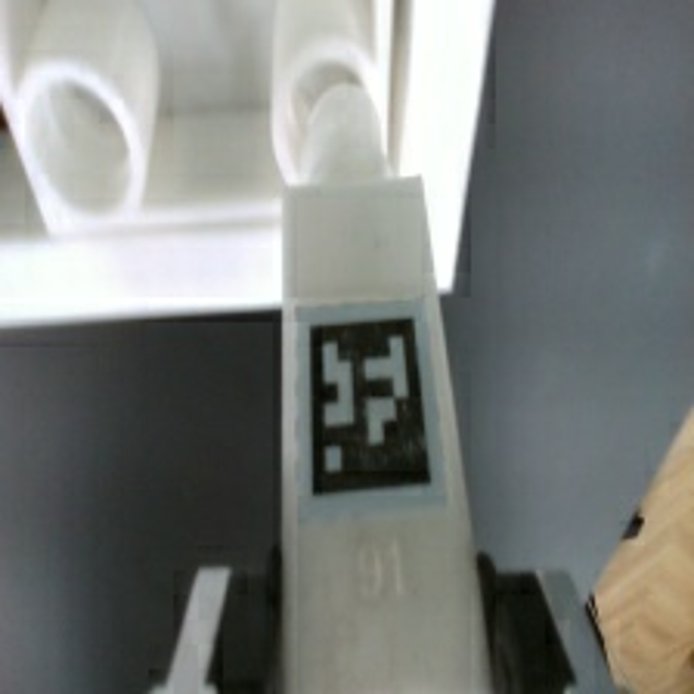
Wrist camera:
[request] What's the z-distance of the chair slab at pixel x=187, y=264 from the camera, in mm? Tell me briefly.
[reply] It's 161 mm away.
[request] Which is farther out, the surface at x=258, y=528 or the surface at x=122, y=274? Tell me briefly.
[reply] The surface at x=258, y=528.
[request] Say how far the surface at x=255, y=82 is from the chair slab at pixel x=187, y=264. Measure in mm. Tell me briefly.
[reply] About 41 mm.
[request] Camera distance of the surface at x=255, y=82, in mm? Tell me briefly.
[reply] 164 mm or so.
[request] Which one is less deep in the scene, the surface at x=128, y=627 or the surface at x=237, y=348? Tell me briefly.
[reply] That would be the surface at x=237, y=348.
[request] What depth does the camera see the surface at x=240, y=367 at, in mm? Tell me briefly.
[reply] 230 mm from the camera.
[request] Calculate the distance from the surface at x=128, y=627 to the surface at x=240, y=367. Measure in mm. Tell me briefly.
[reply] About 191 mm, straight-line.
[request] the depth at the surface at x=103, y=590, in mm? Tell me briefly.
[reply] It's roughly 320 mm from the lens.
